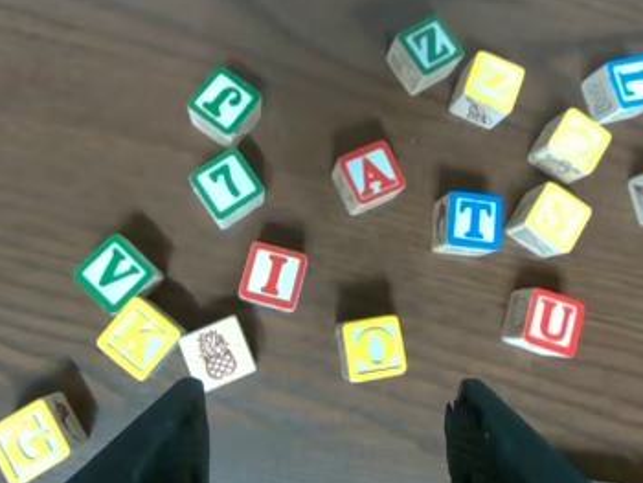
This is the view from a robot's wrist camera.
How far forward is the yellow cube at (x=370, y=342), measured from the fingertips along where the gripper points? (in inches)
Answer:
6.8
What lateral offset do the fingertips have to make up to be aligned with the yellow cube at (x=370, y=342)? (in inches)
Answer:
right by 0.9
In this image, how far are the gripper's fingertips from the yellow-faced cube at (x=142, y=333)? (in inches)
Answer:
8.6
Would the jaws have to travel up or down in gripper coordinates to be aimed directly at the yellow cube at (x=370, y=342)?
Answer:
down
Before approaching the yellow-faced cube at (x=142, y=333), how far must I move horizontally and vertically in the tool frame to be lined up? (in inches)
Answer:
left by 3.5, down by 4.5
